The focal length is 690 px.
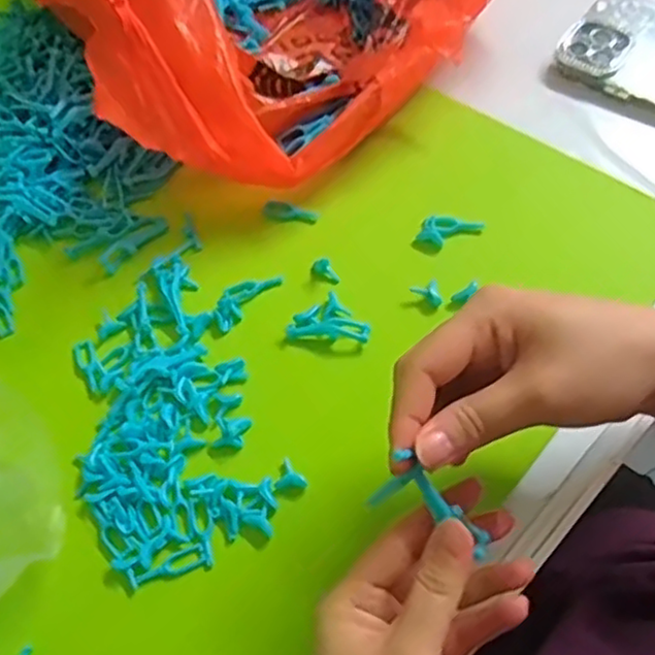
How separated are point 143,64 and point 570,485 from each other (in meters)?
0.333

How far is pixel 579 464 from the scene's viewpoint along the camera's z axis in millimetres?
359

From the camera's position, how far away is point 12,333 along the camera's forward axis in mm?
458

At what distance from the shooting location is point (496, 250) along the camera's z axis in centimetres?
43.3

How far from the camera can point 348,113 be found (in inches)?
17.67

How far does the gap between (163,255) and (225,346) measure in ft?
0.266

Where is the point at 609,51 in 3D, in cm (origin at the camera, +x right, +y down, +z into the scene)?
(19.2, -18.4, 48.2)

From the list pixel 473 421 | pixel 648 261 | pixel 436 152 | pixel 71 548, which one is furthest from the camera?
pixel 436 152

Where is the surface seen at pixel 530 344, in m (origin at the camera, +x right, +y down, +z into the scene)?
(0.085, 0.008, 0.284)

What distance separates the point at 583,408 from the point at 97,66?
327 millimetres

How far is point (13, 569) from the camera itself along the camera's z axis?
0.354m

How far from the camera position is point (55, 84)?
1.682 ft

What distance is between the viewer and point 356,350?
414mm

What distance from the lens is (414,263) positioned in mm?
438

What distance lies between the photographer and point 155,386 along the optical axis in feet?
1.371

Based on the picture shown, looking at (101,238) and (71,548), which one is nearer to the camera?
(71,548)

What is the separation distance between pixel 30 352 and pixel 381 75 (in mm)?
283

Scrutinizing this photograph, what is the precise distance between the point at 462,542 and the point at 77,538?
22.4 centimetres

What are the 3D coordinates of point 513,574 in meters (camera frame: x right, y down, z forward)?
(0.085, 0.112, 0.297)

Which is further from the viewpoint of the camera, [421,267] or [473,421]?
[421,267]

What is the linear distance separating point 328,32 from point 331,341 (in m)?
0.243

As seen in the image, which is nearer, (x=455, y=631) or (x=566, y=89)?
(x=455, y=631)

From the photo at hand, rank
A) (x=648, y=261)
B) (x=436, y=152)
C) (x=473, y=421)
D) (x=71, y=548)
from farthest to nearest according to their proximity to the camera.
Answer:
(x=436, y=152) → (x=648, y=261) → (x=71, y=548) → (x=473, y=421)
